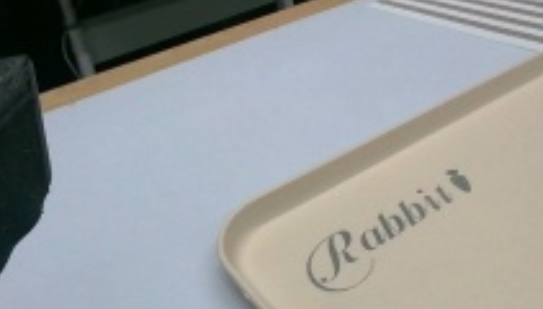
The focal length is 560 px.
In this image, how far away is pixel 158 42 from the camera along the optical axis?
189.6 centimetres

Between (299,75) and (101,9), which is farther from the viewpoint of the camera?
(101,9)

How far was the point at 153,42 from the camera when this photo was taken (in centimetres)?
188.1

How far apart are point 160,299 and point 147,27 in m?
1.703

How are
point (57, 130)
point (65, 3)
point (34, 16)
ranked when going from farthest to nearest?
point (34, 16) > point (65, 3) > point (57, 130)

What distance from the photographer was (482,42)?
17.25 inches

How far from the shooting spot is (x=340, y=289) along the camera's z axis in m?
0.246

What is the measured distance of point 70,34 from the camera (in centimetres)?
172.0

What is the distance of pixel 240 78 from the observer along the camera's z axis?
460 millimetres

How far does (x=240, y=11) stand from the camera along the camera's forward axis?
76.13 inches

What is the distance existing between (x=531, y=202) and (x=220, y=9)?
174.4 centimetres

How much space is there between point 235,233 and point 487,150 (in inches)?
5.79

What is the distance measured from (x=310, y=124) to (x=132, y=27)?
159.2 cm

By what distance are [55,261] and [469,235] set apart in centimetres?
20.8

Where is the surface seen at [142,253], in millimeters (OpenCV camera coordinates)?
(-66, 50, 293)

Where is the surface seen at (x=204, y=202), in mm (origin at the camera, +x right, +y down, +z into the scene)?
(-38, 26, 322)

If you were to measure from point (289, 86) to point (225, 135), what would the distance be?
3.03 inches

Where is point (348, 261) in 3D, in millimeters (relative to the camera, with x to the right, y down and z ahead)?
(35, 48, 258)

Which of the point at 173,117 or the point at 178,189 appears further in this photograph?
the point at 173,117

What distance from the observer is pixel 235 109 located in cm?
41.3

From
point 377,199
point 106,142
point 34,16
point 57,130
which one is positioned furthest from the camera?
point 34,16

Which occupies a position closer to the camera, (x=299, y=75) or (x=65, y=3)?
(x=299, y=75)

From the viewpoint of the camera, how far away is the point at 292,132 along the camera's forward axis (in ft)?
1.215
